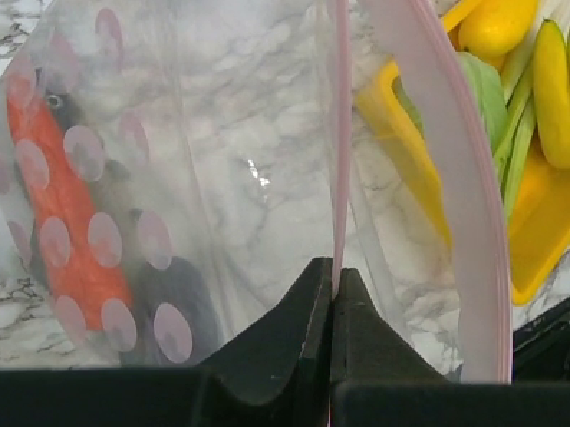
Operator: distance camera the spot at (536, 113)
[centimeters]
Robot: The camera is 52.7 cm from the spot at (536, 113).
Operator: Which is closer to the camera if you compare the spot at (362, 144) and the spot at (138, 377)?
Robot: Pretty sure it's the spot at (138, 377).
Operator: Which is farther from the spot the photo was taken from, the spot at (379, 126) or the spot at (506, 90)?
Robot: The spot at (506, 90) is further away.
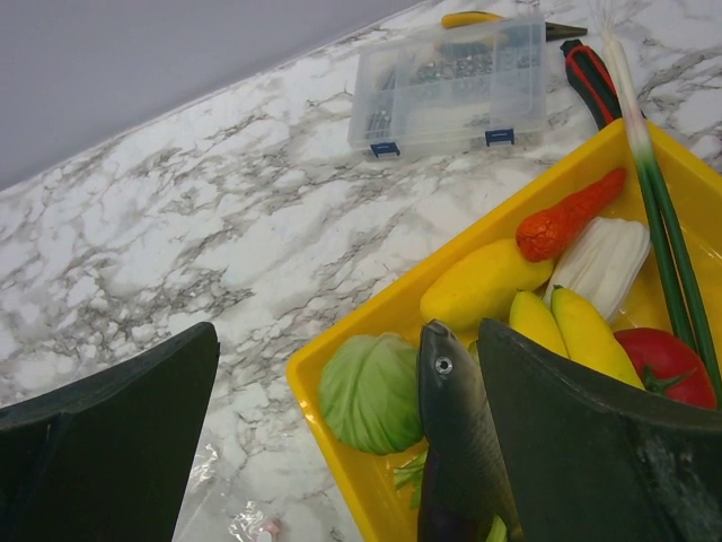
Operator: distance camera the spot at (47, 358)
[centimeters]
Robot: The camera is 60.3 cm from the spot at (47, 358).
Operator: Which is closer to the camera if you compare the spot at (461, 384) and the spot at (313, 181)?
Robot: Pretty sure it's the spot at (461, 384).
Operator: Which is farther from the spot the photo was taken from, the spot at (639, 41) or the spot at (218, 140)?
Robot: The spot at (218, 140) is further away.
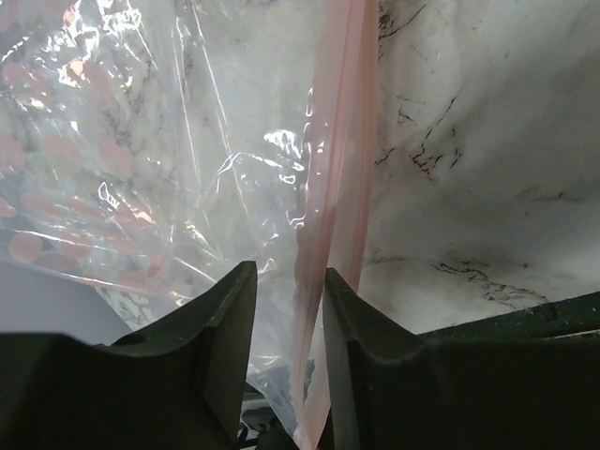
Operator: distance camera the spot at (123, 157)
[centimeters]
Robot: The camera is 25.2 cm from the spot at (123, 157).
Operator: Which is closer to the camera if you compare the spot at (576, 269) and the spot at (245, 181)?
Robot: Pretty sure it's the spot at (576, 269).
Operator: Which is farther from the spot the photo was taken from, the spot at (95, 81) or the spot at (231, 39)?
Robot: The spot at (95, 81) is further away.
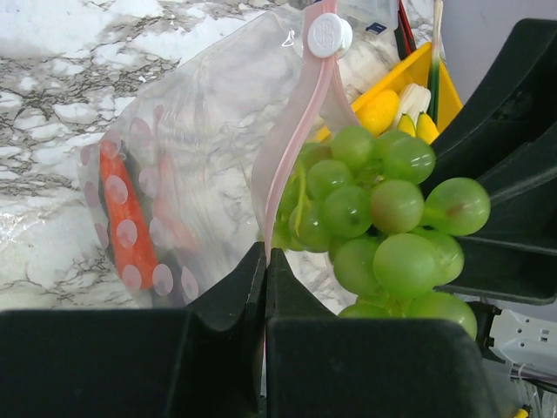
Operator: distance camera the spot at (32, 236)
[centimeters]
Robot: The camera is 33.3 cm from the spot at (32, 236).
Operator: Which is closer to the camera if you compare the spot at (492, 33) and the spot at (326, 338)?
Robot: Pretty sure it's the spot at (326, 338).
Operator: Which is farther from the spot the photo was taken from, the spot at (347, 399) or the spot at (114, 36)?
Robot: The spot at (114, 36) is further away.
